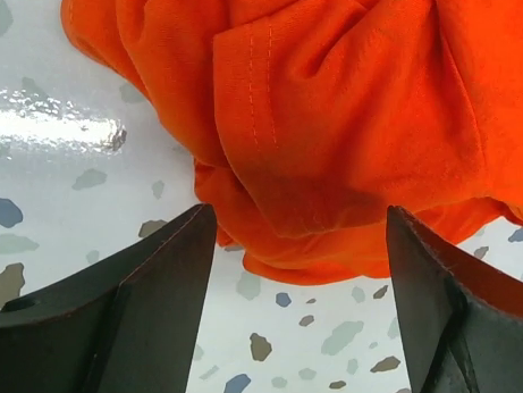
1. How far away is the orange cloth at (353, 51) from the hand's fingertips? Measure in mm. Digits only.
57
